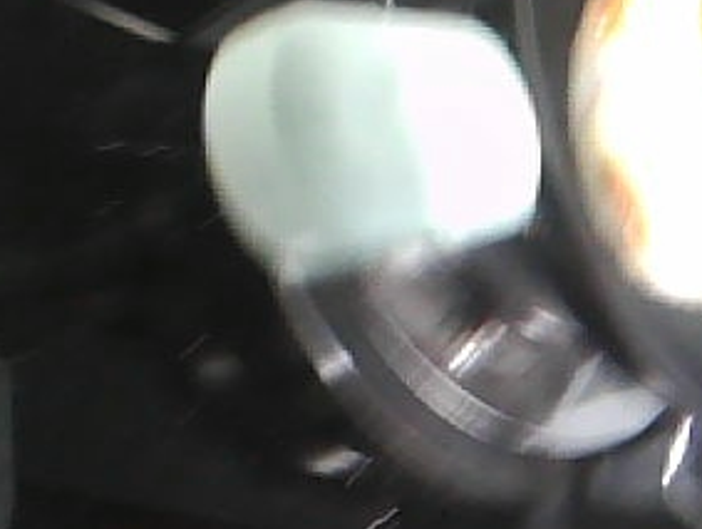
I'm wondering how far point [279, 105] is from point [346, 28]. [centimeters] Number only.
1.9
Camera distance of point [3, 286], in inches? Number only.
9.3
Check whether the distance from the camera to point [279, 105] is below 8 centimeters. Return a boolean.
false
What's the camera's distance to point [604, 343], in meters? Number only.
0.216
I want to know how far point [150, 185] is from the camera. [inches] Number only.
10.2
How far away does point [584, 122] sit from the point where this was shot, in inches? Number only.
9.3
